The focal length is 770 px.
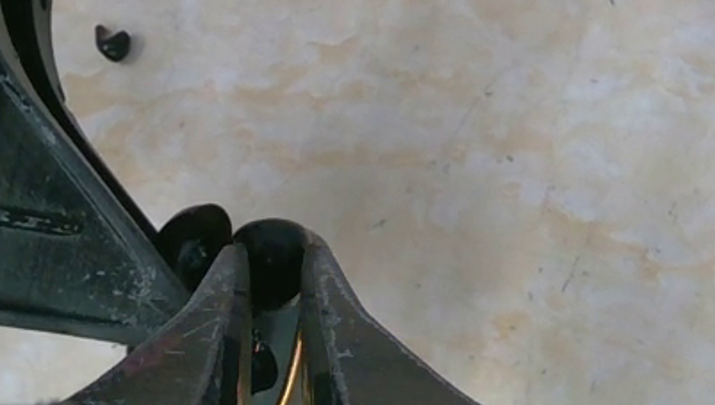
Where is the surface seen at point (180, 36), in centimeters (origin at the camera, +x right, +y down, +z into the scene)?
(-9.7, -9.1, 41.5)

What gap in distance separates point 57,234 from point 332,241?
0.651 ft

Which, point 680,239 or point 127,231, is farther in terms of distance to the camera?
point 680,239

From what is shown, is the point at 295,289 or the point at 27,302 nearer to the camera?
the point at 295,289

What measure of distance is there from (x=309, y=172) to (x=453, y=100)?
0.252ft

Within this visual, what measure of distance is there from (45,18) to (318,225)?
175 mm

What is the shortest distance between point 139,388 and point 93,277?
0.330 feet

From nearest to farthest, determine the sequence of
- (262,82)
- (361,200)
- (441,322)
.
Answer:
(441,322) < (361,200) < (262,82)

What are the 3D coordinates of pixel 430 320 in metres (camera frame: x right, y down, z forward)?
(0.031, 0.051, 0.343)

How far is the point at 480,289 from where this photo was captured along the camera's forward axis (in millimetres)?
339

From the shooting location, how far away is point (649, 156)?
0.330 metres

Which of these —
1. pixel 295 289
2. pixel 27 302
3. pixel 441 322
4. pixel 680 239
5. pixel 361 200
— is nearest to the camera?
pixel 295 289

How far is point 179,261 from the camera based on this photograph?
0.623 feet

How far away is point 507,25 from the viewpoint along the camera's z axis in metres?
0.360

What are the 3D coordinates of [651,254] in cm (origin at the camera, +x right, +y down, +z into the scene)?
(11.8, 2.0, 32.2)

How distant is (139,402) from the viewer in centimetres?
7.7

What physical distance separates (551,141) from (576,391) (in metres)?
0.105

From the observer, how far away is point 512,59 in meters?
0.356

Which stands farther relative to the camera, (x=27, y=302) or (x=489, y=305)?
(x=489, y=305)

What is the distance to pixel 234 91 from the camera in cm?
39.7

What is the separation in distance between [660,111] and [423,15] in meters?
0.117

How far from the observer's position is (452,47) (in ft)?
1.201

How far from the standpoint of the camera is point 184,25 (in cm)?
41.5
